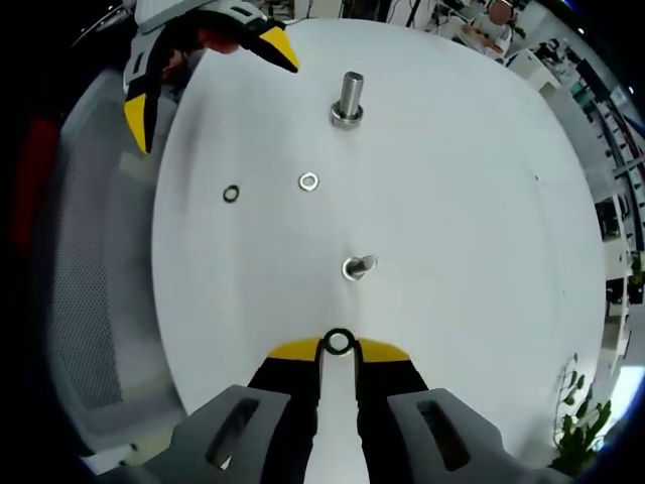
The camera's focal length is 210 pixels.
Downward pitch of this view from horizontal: 79 degrees
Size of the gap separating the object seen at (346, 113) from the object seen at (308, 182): 67 mm
